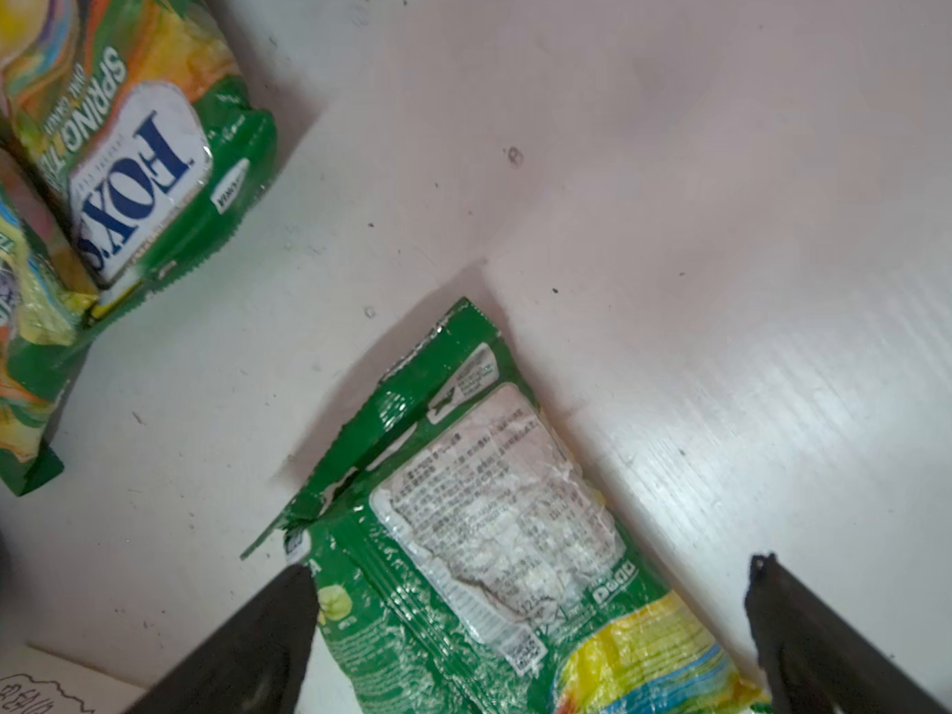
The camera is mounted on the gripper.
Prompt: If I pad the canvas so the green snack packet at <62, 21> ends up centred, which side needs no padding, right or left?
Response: Right

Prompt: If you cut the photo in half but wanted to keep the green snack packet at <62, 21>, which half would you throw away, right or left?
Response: Right

